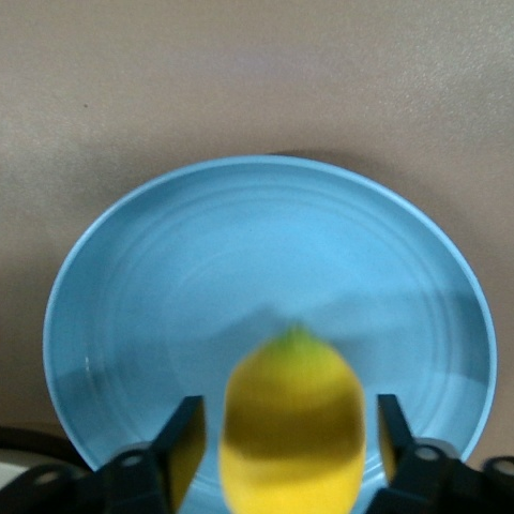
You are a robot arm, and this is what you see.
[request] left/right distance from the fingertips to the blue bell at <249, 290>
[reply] Blue bell not visible
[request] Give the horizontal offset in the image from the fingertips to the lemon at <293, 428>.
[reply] 2 millimetres to the right
